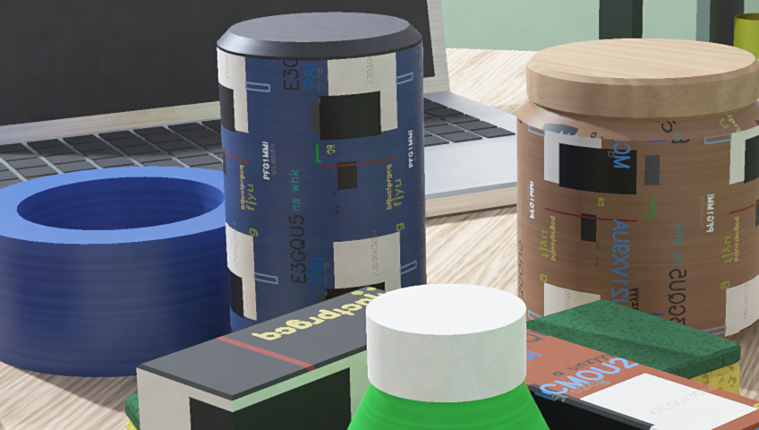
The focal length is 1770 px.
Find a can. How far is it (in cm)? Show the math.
Position in the image: (320, 159)
Edges: (224, 175), (424, 165)
Apparent size = sqrt((424 - 224)^2 + (175 - 165)^2) = 200 px
Actual size ≈ 6.4 cm
Depth = focal length * actual size / apparent size = 1770 * 6.4 / 200 = 56.6 cm
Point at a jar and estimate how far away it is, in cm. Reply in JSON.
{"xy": [641, 181], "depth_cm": 59.8}
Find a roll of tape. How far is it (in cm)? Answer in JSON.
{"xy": [111, 275], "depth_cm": 60.3}
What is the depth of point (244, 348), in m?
0.38
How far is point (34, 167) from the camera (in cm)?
85.7
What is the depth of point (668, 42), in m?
0.66
